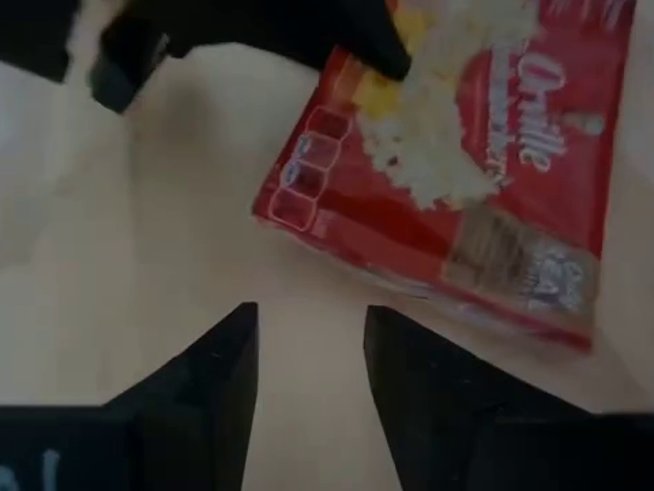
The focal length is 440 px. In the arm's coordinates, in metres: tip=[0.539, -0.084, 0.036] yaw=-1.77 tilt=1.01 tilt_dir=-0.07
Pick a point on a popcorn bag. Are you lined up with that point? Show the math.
Popcorn bag: at (436, 182)
Where the gripper would land if it went straight down: (335, 378)
Error right in the picture ≈ 0.039 m
Error up in the picture ≈ 0.049 m
Picture right, in the arm's axes = (cos(yaw), sin(yaw)) = (cos(-1.77), sin(-1.77)) = (-0.198, -0.980)
Picture up, in the arm's axes = (-sin(yaw), cos(yaw)) = (0.980, -0.198)
Move = error right × picture right + error up × picture up = 0.039 × (-0.198, -0.980) + 0.049 × (0.980, -0.198) = (0.040, -0.048) m
Target = tip + move = (0.539, -0.084) + (0.040, -0.048) = (0.579, -0.132) m
Distance to move = √(0.040² + (-0.048)²) = 0.062 m
Lined up (within 0.02 m)? 0.062 ≥ 0.02, so no
